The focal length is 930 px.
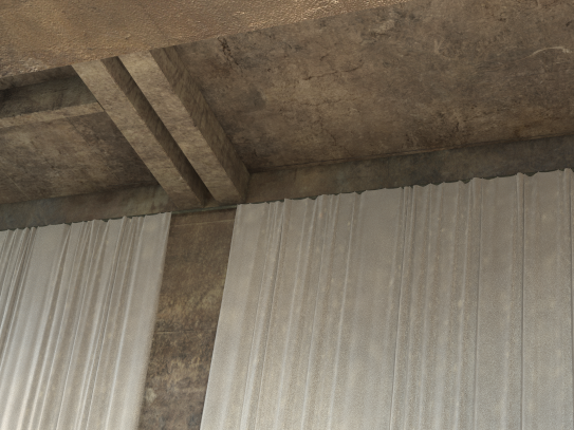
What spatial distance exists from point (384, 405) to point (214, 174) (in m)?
4.31

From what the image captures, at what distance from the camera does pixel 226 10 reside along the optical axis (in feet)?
12.9

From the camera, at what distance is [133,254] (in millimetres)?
14132

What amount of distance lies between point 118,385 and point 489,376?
5106 millimetres

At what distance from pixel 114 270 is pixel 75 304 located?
798mm

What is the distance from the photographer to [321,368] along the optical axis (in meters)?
12.0

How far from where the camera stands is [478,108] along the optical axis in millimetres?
12686

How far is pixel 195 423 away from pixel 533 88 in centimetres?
614

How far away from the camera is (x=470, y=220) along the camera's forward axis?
1251 centimetres

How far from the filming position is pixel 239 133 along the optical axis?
44.8 ft

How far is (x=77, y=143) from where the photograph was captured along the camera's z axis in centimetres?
1424

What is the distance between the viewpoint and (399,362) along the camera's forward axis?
11.6 meters

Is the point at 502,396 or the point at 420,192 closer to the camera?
the point at 502,396

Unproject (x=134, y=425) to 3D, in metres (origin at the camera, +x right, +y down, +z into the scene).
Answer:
(-2.09, 2.87, 12.42)

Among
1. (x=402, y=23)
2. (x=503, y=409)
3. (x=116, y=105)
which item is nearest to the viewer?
(x=503, y=409)

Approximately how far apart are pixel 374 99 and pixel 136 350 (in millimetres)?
4757

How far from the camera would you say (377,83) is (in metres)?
12.5

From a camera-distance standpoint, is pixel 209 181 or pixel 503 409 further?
pixel 209 181

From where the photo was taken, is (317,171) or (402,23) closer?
(402,23)

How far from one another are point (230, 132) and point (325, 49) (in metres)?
2.22

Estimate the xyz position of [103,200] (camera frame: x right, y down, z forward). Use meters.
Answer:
(-3.00, -0.24, 15.17)

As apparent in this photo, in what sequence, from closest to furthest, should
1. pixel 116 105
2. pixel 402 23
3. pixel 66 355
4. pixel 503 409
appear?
1. pixel 503 409
2. pixel 402 23
3. pixel 116 105
4. pixel 66 355

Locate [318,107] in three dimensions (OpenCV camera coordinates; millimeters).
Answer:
(418, -1433, 12985)
